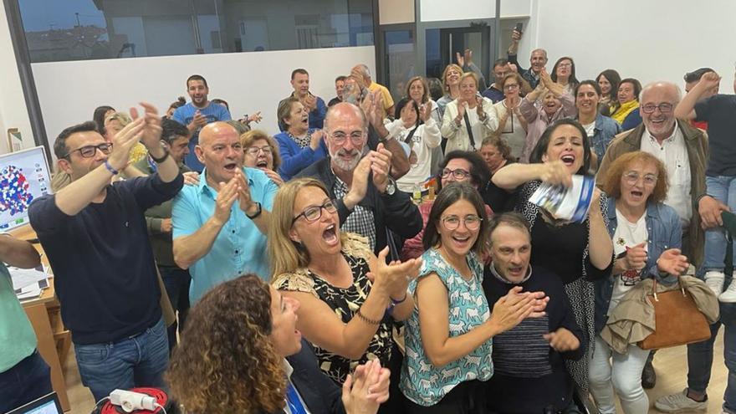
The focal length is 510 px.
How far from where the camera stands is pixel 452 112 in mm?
4777

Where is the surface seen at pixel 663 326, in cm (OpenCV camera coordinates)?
(138, 56, 238)

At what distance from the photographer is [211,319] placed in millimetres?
1265

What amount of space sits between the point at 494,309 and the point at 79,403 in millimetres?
2725

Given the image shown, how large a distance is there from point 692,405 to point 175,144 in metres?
3.37

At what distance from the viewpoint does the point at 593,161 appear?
9.82 ft

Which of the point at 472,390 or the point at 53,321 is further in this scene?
the point at 53,321

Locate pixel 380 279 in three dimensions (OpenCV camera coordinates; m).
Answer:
(0.04, 0.23, 1.62)

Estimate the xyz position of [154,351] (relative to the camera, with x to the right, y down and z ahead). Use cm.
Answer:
(-93, 63, 221)

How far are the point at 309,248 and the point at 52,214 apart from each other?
0.91 meters

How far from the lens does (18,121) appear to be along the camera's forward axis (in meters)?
5.09

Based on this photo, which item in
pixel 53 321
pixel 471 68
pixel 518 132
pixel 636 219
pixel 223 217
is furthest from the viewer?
pixel 471 68

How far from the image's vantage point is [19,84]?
5.11 metres

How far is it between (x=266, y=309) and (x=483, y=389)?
1244mm

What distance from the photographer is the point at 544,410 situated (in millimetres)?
2154

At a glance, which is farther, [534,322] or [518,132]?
[518,132]

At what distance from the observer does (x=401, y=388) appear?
210cm

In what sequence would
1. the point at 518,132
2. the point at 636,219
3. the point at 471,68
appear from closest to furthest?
the point at 636,219 < the point at 518,132 < the point at 471,68

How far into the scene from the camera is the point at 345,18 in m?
7.38

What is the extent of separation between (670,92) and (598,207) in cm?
121

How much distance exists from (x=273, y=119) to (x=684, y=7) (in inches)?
198

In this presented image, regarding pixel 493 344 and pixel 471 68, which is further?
pixel 471 68

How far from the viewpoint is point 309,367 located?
161 cm
